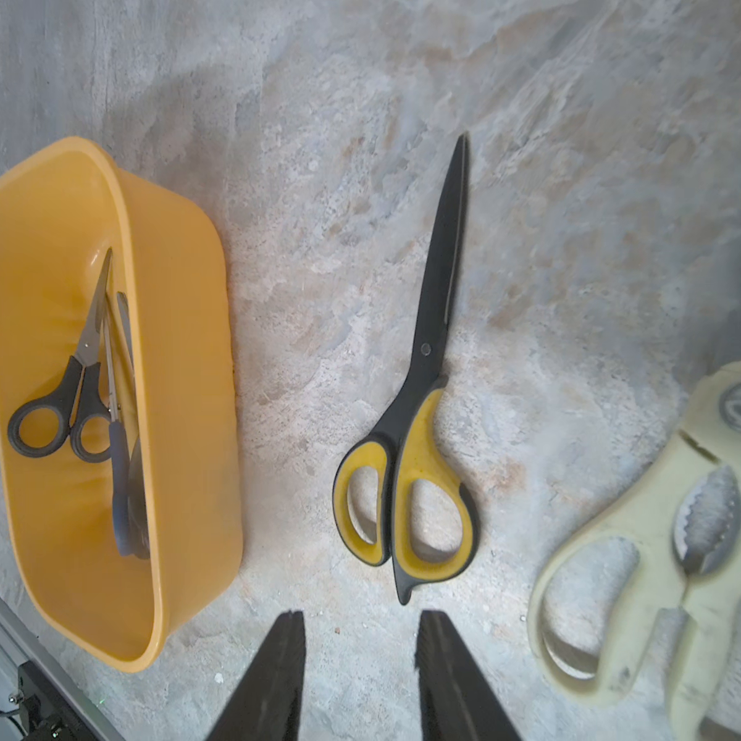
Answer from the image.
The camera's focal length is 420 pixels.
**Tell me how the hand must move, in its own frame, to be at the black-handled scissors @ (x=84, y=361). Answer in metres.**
Shift 0.196 m left, 0.027 m down and 0.198 m forward.

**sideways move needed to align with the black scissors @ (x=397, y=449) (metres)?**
Roughly 0.013 m right.

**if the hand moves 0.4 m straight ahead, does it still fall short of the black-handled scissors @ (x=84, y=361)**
no

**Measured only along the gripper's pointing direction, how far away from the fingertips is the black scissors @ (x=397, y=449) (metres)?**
0.092 m or so.

